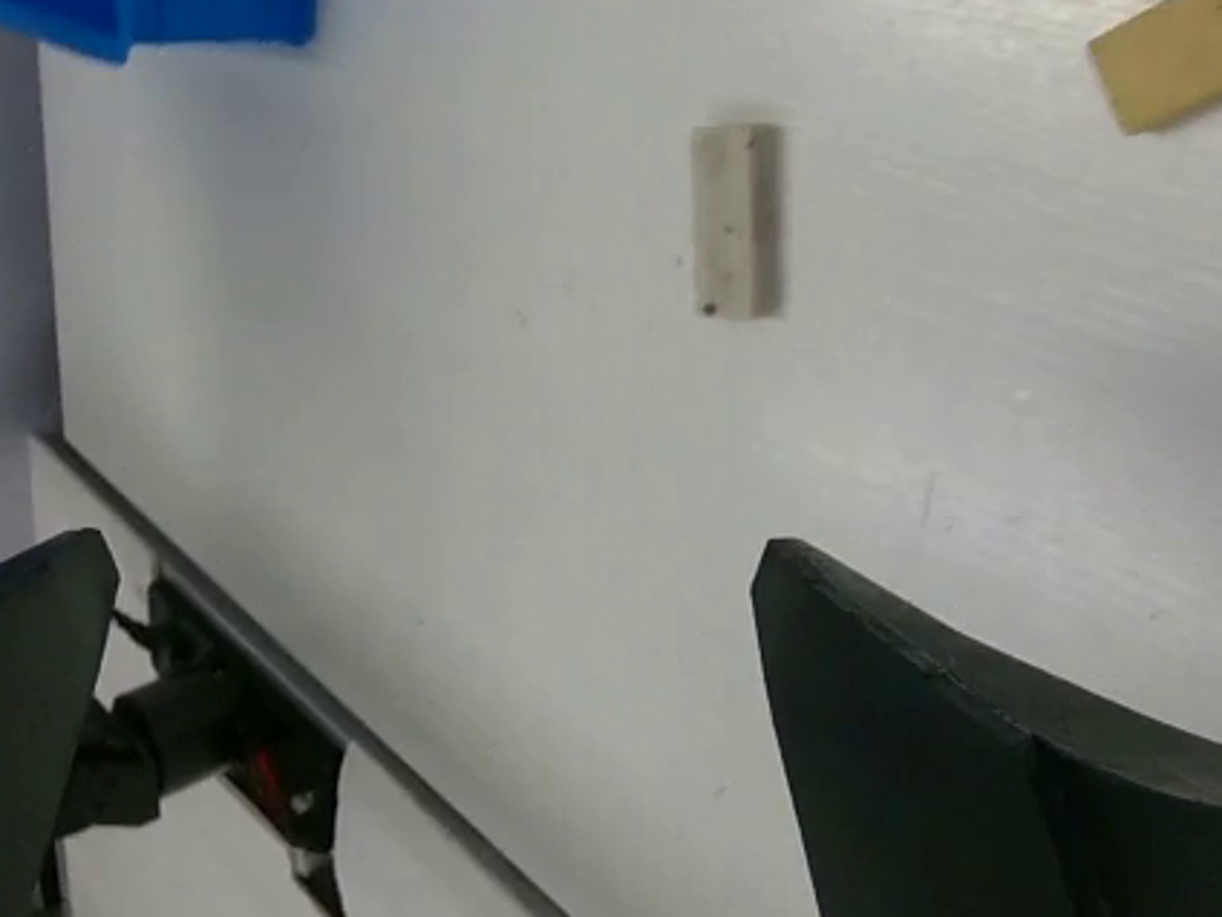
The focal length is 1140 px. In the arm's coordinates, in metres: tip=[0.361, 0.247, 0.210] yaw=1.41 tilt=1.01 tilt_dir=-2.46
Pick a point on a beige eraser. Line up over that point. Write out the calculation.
Beige eraser: pixel (1211, 41)
Where the gripper would land: (1065, 358)
Gap right in the image ≈ 0.025 m
Gap up in the image ≈ 0.070 m
Image right, in the arm's axes = (cos(yaw), sin(yaw)) = (cos(1.41), sin(1.41)) = (0.160, 0.987)
Image up, in the arm's axes = (-sin(yaw), cos(yaw)) = (-0.987, 0.160)
Move = gap right · image right + gap up · image up = 0.025 · (0.160, 0.987) + 0.070 · (-0.987, 0.160) = (-0.065, 0.036) m
New position = tip + move = (0.361, 0.247) + (-0.065, 0.036) = (0.296, 0.283) m
Length of the move = √((-0.065)² + 0.036²) = 0.074 m
Lined up before the move (within 0.02 m)? 0.074 ≥ 0.02, so no
